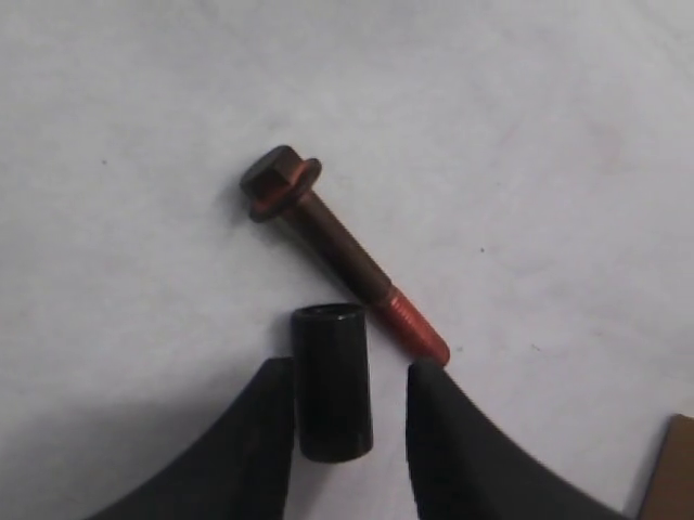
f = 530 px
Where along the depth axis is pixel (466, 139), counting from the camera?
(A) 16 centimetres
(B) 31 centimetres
(A) 16 centimetres
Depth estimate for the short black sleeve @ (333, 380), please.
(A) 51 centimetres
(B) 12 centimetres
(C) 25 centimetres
(B) 12 centimetres
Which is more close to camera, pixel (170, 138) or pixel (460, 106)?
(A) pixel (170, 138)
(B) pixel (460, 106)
(A) pixel (170, 138)
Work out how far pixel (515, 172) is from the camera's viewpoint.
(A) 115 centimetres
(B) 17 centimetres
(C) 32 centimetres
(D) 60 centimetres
(B) 17 centimetres
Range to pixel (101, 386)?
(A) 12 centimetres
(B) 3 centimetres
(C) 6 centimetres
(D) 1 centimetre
(A) 12 centimetres
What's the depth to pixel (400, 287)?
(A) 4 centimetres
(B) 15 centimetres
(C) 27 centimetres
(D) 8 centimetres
(B) 15 centimetres
